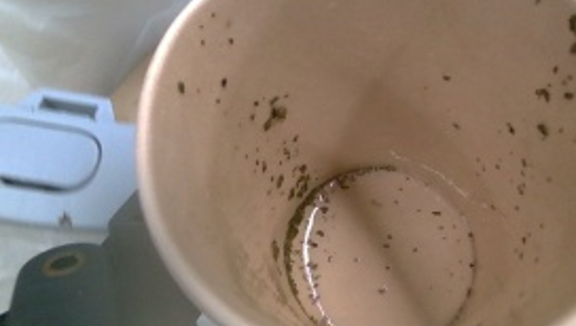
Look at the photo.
(1) Does point (26,119) lie farther from the camera than point (37,85)?
Solution: no
(2) Does point (70,77) lie farther from the camera than point (94,172)?
Solution: yes
(3) Does point (47,113) lie farther from the camera than point (70,58)?
Solution: no
(4) How far away does point (75,113) sit from the point where this was shot? (Unit: inches)
Solution: 6.9
(5) Between point (47,113) and point (75,113), how far is it? (Unit: inches)
Solution: 0.5
(6) Can you measure point (94,172) to point (37,85)? (Unit: inches)
Solution: 6.6
(7) Say how far point (26,119) is from point (70,58). (Unit: inches)
Solution: 6.9
